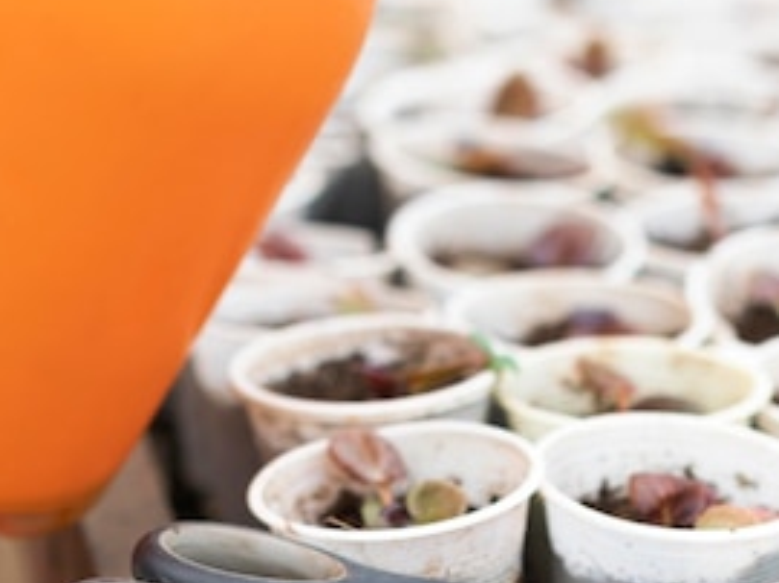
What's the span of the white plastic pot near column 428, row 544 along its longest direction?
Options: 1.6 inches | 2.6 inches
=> 2.6 inches
